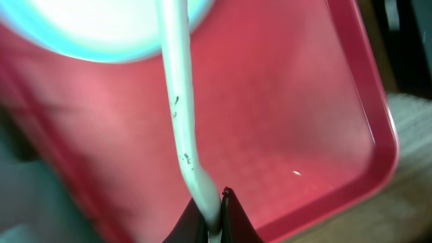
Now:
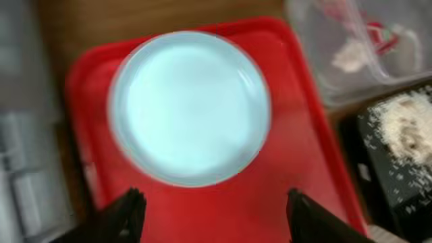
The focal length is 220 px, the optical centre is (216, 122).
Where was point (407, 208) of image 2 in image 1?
out of view
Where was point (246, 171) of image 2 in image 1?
[200, 38]
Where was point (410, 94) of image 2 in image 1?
out of view
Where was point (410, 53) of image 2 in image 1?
out of view
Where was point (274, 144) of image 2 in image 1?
out of view
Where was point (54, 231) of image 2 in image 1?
out of view
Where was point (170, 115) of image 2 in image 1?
out of view
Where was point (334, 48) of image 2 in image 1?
out of view
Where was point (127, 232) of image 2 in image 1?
on the gripper
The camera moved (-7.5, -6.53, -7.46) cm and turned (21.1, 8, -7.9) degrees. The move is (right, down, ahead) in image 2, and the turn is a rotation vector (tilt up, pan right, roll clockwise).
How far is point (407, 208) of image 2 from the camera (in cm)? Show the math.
Match in image 1: out of view, so can't triangulate
Depth by eye ≈ 32.4 cm
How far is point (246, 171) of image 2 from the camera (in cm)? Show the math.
Match in image 1: (200, 38)
Lens distortion: small
Corrected for the turn = (200, 38) rotated by (-21.1, -8, 7.9) degrees = (176, 119)
Shift in x = 176 - 246 = -70 px
Pixels from centre = 176 - 216 = -40 px
Depth = (focal length * move right - pixels from centre * move ahead) / shift = (220 * (-7.5) - (-40) * (-7.46)) / (-70) = (-1650 - 298.4) / (-70) = -1948.4 / (-70) = 27.8 cm
